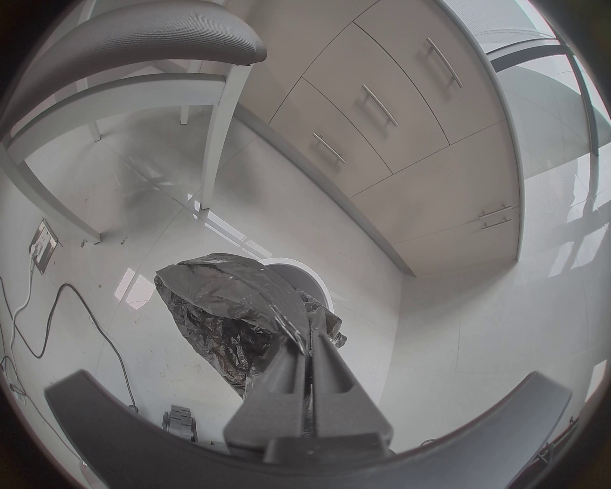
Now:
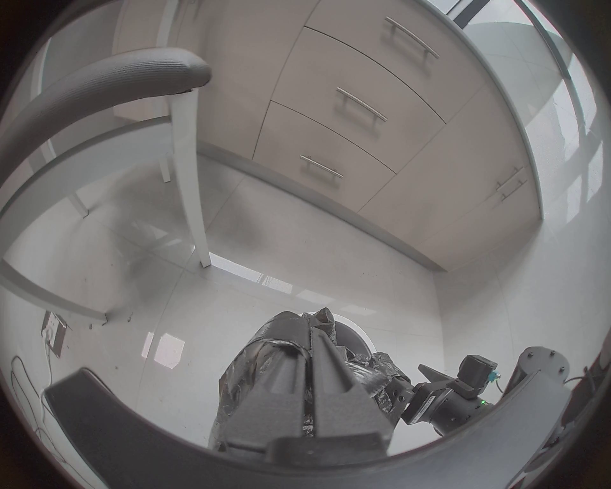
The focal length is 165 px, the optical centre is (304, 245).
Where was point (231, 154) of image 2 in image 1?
[250, 114]
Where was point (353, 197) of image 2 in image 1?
[349, 183]
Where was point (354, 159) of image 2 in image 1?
[360, 150]
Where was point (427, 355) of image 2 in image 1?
[378, 344]
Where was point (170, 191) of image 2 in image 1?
[184, 133]
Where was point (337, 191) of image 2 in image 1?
[336, 174]
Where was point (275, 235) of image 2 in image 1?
[271, 197]
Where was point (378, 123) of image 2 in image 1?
[390, 126]
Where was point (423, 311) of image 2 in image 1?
[384, 304]
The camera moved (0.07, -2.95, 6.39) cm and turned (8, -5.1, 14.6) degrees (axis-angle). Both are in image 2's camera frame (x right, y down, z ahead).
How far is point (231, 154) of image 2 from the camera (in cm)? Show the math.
Same point in image 1: (250, 114)
Lens distortion: too large to triangulate
Depth by eye ~ 57.5 cm
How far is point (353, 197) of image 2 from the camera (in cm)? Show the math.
Same point in image 1: (349, 183)
Lens distortion: small
Corrected for the turn = (349, 183) rotated by (-8, 5.1, -14.6) degrees = (349, 196)
Disparity in x = 349 - 353 = -4 px, too small to triangulate
Depth by eye ~ 59.1 cm
